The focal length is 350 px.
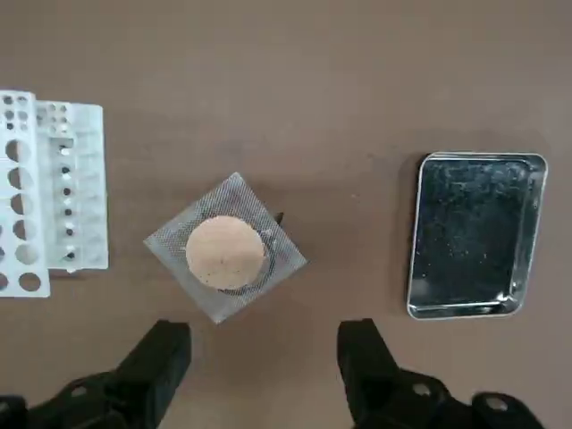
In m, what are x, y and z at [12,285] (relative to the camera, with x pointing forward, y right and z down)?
(0.381, -0.306, 0.075)

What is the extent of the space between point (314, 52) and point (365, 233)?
266 millimetres

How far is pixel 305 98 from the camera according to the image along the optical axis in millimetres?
469

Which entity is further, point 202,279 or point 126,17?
point 126,17

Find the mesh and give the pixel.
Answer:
(225, 249)

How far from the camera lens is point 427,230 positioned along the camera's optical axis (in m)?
0.533

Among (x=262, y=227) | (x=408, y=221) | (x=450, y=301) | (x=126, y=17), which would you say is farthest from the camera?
(x=450, y=301)

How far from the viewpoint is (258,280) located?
38.2 cm

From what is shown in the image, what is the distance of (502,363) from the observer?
608 mm

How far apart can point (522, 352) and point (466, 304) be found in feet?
0.522

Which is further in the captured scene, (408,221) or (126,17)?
(408,221)

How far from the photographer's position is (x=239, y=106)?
0.461m

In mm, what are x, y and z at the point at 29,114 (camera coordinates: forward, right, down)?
(346, -263, -105)

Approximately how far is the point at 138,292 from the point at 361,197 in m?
0.353

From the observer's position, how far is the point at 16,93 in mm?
341

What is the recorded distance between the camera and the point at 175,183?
1.547 feet

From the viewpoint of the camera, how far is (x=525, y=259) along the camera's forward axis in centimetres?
55.2

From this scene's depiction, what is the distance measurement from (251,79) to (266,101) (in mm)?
34
